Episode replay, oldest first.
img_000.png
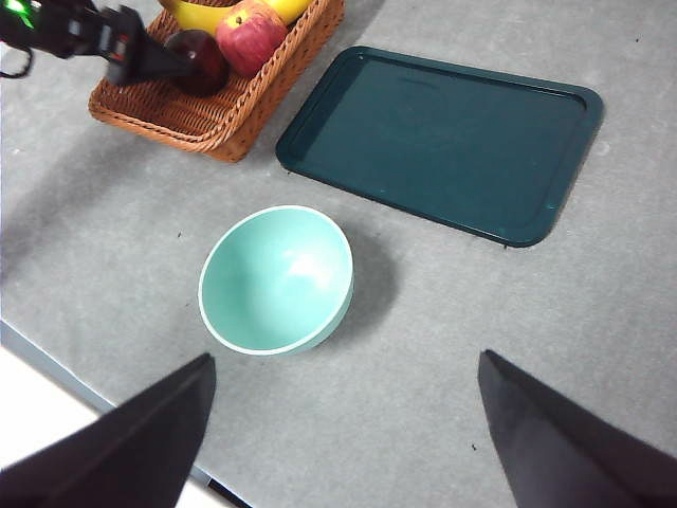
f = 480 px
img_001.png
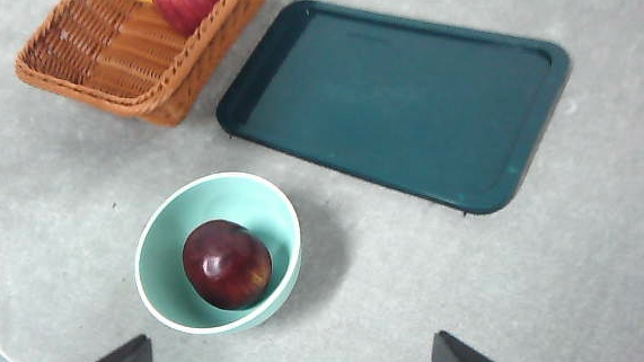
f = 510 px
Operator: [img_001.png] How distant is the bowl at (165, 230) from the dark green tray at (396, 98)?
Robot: About 21.8 cm apart.
